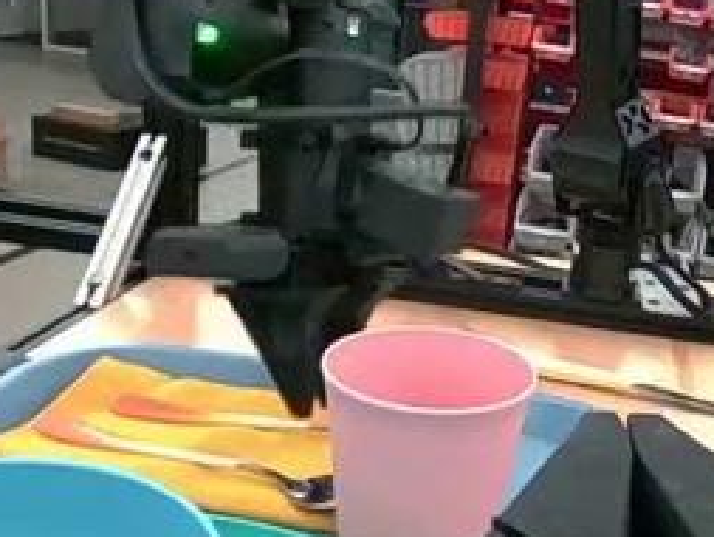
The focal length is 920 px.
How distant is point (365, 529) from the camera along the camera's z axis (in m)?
0.36

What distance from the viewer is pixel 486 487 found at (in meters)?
0.35

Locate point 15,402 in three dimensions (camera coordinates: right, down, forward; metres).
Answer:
(-0.178, 0.072, 0.525)

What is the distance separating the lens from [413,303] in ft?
2.50

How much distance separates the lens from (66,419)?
51.6cm

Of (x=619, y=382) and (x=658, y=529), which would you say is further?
(x=619, y=382)

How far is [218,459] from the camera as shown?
1.561 ft

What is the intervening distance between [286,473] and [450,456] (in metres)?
0.16

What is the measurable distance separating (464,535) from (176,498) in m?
0.12

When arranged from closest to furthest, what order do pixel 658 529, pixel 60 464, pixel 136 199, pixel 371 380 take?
1. pixel 658 529
2. pixel 60 464
3. pixel 371 380
4. pixel 136 199

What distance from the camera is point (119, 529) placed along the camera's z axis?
314 mm

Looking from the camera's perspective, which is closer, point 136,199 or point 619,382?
point 619,382

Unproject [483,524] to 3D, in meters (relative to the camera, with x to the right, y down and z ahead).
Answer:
(0.051, 0.101, 0.356)

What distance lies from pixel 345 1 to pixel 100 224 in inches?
18.44

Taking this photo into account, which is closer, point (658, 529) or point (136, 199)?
point (658, 529)

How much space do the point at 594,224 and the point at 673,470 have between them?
658 millimetres

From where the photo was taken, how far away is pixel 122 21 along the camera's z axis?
391mm

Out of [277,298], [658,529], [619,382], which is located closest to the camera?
[658,529]

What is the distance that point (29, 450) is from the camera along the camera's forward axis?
48.5 centimetres

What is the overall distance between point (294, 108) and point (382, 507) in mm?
179

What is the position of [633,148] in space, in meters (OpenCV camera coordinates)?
(0.207, -0.091, 0.661)

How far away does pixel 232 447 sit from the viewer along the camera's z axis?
49.3 cm

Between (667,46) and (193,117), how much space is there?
2.07 metres
